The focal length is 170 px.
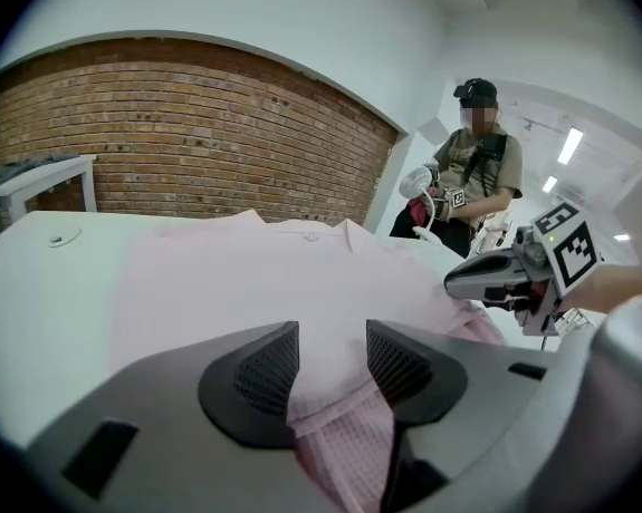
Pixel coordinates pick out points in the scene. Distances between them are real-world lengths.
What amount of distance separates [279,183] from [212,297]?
3.828 feet

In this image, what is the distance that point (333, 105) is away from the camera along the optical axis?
928 mm

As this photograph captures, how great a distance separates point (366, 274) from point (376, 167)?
1.540 m

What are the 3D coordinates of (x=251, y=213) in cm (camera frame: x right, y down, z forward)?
(-11.7, -7.0, 26.8)

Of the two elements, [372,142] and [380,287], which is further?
[372,142]

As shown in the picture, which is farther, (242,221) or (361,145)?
(361,145)

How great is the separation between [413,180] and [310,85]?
97.0 centimetres

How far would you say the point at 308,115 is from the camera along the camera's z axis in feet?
3.012

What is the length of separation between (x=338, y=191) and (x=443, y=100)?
1259mm

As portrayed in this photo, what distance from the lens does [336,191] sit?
4.550 feet

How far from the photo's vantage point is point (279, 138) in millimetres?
948

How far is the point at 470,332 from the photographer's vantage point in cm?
16.6

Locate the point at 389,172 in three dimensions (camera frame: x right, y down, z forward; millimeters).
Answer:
(655, -814, 1425)

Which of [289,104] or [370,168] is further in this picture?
[370,168]

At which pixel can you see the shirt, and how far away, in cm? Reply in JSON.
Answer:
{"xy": [268, 284], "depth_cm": 16.6}

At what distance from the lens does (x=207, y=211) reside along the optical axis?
1.011 m

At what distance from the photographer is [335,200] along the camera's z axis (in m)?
1.435

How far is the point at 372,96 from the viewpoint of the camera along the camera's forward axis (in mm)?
865
